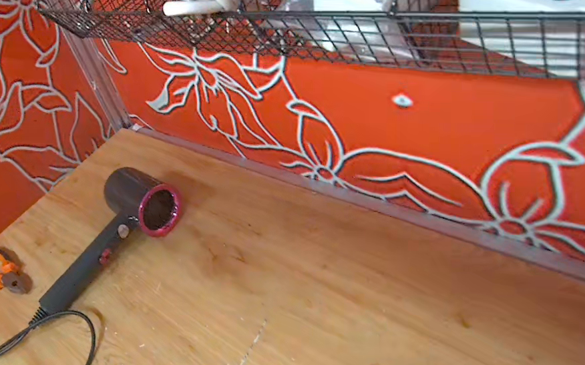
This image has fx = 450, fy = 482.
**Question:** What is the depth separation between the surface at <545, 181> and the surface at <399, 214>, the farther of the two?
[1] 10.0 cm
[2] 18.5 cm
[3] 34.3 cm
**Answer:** 1

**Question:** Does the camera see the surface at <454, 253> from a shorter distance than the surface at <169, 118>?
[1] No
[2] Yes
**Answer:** 2

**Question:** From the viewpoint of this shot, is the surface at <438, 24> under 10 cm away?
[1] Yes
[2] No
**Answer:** 2

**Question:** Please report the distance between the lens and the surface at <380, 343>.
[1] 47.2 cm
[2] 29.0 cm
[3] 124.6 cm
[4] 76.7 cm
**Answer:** 1

